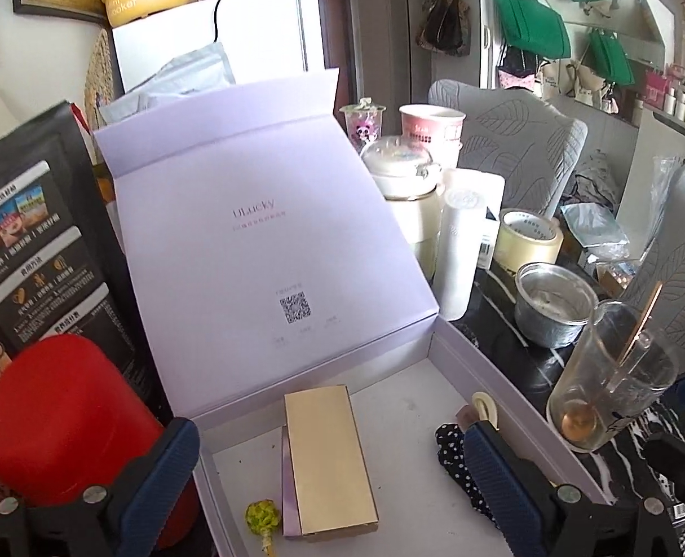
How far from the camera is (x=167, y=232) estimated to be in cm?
24.9

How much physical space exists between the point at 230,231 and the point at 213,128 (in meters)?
0.105

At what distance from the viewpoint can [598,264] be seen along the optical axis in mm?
1299

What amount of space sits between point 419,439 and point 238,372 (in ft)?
0.488

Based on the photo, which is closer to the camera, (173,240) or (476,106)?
(173,240)

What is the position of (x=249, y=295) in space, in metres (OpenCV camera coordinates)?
(-0.068, 0.012, 0.246)

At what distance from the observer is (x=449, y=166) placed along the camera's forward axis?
1.378 feet

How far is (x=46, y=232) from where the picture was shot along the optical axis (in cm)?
16.6

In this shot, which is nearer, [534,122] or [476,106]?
[534,122]

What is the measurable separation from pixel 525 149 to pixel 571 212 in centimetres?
126.6

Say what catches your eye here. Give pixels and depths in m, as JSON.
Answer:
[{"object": "gold rectangular carton", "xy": [330, 475], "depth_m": 0.177}, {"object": "pale lilac cardboard gift box", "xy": [499, 387], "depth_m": 0.230}, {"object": "copper spoon", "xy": [580, 422], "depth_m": 0.201}, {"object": "yellow stick", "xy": [263, 526], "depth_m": 0.178}]

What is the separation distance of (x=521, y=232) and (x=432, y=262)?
190 mm

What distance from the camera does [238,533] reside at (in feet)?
0.609

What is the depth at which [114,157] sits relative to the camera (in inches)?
9.43

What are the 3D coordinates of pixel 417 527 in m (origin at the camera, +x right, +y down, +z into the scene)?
(0.055, 0.169, 0.189)

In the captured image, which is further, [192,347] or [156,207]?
[156,207]

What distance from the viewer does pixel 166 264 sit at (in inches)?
9.44

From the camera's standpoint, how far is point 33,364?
12.9cm
